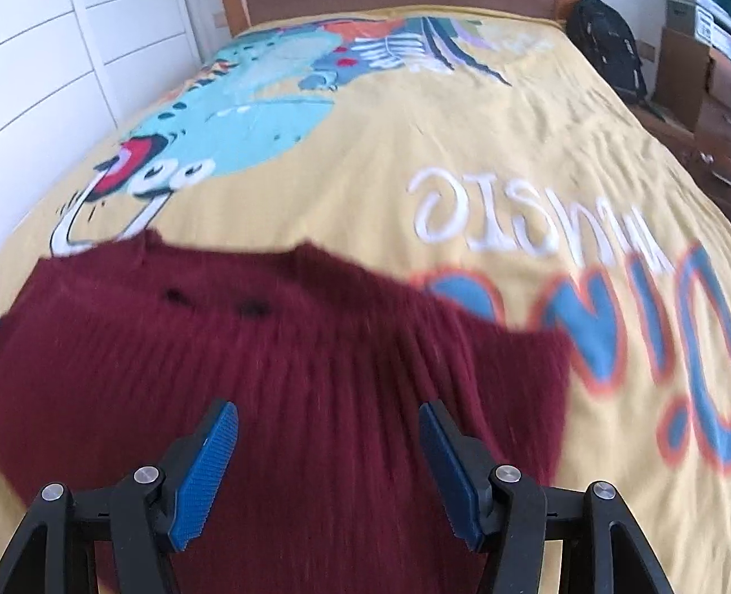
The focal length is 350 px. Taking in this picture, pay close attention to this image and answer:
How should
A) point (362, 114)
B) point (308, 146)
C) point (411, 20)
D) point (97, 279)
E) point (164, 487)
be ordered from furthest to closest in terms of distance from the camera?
point (411, 20)
point (362, 114)
point (308, 146)
point (97, 279)
point (164, 487)

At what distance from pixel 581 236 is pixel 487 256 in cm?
10.6

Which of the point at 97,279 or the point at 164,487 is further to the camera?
the point at 97,279

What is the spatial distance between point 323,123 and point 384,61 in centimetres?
46.2

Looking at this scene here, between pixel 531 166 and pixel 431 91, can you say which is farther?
pixel 431 91

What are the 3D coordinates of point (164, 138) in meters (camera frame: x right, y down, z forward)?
(-0.367, -0.302, 0.521)

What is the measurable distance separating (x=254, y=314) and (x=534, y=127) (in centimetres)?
47.5

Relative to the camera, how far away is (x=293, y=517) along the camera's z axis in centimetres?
13.1

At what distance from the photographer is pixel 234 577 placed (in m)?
0.110

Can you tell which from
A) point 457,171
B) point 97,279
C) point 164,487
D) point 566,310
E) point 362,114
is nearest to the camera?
point 164,487

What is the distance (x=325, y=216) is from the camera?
30.4cm

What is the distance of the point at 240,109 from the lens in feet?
1.844

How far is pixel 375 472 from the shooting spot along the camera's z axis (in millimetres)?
143

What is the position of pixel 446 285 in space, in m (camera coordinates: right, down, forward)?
(0.057, -0.008, 0.240)

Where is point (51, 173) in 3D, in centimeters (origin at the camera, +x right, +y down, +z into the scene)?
(-105.9, -44.7, 76.7)

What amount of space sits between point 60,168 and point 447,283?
132.6 centimetres

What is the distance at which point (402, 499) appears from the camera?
13.4 cm

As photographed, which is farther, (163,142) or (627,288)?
(163,142)

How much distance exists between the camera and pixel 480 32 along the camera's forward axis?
32.31 inches

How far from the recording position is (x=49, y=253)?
349 mm

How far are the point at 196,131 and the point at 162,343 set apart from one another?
1.605 feet

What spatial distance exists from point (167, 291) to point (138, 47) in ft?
5.073

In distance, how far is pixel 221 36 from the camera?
128.8 cm
